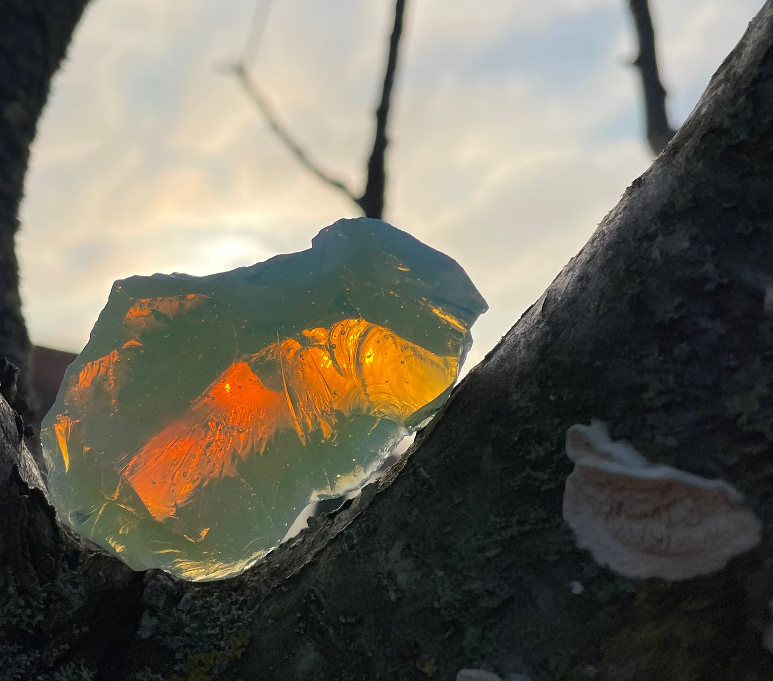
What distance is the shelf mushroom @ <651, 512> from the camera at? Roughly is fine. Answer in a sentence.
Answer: The shelf mushroom @ <651, 512> sits about 0.14 m away.
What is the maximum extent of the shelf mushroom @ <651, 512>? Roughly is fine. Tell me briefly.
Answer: close to 0.03 m
